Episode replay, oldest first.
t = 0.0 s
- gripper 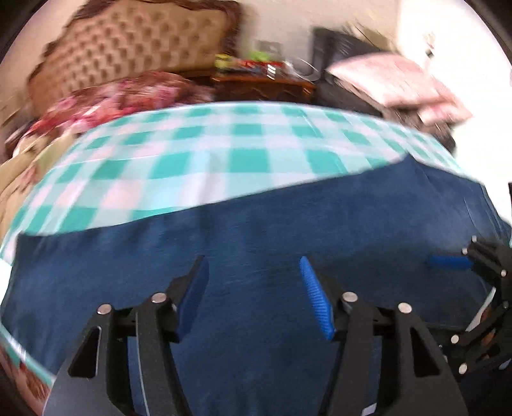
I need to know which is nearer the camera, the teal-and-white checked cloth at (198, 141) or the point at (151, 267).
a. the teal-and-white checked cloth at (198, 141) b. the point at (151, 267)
b.
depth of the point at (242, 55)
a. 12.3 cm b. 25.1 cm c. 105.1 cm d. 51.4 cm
c.
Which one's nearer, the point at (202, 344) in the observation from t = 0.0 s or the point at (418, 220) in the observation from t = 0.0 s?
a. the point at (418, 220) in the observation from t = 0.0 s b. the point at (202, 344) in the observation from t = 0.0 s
b.
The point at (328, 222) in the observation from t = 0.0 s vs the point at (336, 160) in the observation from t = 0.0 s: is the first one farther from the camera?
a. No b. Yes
a.
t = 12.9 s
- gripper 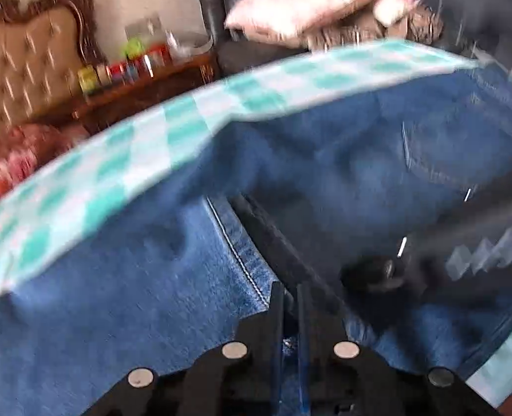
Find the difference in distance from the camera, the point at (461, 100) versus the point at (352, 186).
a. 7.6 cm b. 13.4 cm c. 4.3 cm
c.
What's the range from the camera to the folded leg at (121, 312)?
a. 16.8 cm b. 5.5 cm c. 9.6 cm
a.
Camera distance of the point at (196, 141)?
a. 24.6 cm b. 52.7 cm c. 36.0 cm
c.
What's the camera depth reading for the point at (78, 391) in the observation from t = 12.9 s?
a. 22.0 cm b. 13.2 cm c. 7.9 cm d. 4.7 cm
b.
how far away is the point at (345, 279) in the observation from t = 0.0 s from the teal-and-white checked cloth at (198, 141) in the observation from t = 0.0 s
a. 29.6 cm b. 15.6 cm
a.
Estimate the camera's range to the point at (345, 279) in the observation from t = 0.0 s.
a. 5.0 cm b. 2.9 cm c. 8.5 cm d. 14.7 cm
d.
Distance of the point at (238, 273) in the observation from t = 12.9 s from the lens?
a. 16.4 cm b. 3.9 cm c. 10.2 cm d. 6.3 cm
a.
